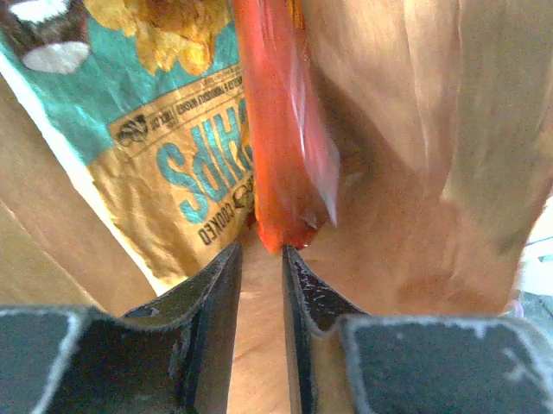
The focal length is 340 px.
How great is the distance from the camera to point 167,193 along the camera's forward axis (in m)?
0.178

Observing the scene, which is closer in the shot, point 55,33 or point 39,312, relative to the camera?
point 39,312

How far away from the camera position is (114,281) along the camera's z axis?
0.187 m

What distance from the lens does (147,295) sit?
7.88 inches

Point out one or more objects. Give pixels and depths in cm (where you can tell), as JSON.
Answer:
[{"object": "kraft wall", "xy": [415, 129]}, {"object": "red-orange packet", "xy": [285, 129]}, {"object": "teal-and-brown chip bag", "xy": [164, 147], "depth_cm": 17.8}]

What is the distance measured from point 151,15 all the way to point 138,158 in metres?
0.075

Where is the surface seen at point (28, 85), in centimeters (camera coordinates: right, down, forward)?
(-8.6, -4.3, 11.7)

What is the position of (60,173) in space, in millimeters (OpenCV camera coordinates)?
(-103, -17, 161)

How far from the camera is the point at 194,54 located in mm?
205

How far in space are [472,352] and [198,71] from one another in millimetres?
214

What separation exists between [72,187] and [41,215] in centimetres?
2.0

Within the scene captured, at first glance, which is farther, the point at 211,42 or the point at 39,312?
the point at 211,42

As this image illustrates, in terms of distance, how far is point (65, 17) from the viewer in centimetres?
13.0

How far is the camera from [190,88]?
0.663 ft

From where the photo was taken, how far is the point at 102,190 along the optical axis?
140mm

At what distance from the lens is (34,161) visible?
0.150 m

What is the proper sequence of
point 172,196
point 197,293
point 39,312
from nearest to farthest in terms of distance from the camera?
point 39,312
point 197,293
point 172,196

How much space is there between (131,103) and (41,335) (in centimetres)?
14.8
